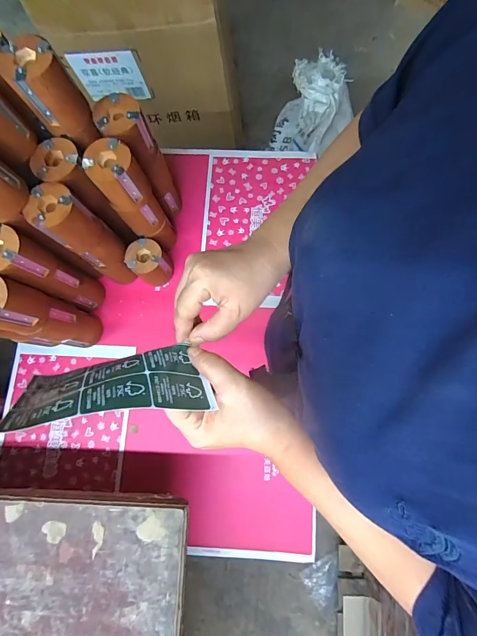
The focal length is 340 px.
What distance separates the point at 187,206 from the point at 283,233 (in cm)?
63.8

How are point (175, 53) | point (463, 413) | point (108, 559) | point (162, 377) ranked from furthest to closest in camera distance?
point (175, 53)
point (108, 559)
point (162, 377)
point (463, 413)

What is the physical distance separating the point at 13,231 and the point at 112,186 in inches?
6.56

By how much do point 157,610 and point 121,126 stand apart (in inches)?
28.79

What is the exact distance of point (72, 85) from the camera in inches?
20.35

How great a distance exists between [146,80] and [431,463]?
1154 millimetres

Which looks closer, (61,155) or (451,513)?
(451,513)

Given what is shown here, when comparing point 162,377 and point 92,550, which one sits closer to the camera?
point 162,377

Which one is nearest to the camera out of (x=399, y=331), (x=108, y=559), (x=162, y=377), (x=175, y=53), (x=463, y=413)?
(x=463, y=413)

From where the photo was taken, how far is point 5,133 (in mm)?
519

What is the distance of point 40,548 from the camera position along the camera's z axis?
522 mm

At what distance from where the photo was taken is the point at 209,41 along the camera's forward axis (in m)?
0.847

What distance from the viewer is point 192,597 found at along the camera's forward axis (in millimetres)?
1102

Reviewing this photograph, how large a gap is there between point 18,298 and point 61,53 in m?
0.742

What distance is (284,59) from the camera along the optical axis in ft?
5.138

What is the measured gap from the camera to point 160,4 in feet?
2.492

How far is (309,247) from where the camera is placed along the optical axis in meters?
0.226

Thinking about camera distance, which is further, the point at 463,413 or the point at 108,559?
the point at 108,559

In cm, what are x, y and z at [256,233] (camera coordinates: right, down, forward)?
(1.7, -7.4, 29.3)

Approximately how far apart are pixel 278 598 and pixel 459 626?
1.134 meters

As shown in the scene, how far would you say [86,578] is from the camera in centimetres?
51.0

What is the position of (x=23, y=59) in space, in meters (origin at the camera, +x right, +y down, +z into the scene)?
(-0.298, -0.363, 0.478)

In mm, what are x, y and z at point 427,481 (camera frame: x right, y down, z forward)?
(86, 74, 151)
